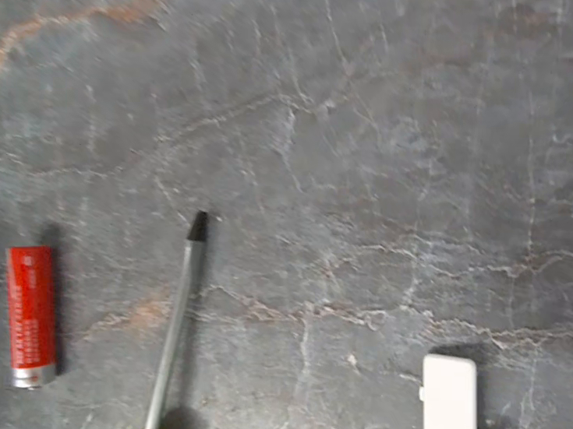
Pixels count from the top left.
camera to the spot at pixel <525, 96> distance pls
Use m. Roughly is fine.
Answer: Approximately 0.14 m
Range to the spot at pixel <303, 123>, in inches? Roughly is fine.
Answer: Approximately 7 in
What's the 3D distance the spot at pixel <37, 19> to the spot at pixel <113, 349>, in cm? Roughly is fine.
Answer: Approximately 12 cm
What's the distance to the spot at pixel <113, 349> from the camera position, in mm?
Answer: Approximately 203 mm
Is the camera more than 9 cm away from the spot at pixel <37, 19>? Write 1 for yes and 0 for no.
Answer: 1
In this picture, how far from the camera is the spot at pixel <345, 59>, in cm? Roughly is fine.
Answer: Approximately 16 cm
